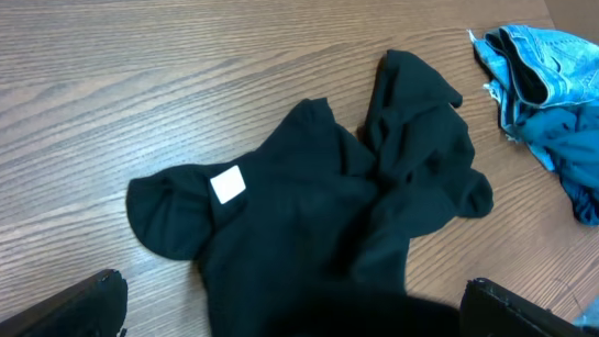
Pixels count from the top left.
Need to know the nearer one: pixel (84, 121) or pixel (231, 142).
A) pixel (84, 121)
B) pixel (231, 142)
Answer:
A)
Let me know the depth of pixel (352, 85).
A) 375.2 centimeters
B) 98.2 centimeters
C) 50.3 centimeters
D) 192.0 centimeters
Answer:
C)
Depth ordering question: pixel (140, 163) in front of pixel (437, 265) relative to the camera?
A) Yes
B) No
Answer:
A)
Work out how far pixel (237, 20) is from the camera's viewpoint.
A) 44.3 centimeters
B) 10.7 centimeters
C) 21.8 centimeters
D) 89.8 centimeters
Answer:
A)
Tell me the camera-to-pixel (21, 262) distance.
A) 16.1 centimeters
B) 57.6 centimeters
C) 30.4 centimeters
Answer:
C)
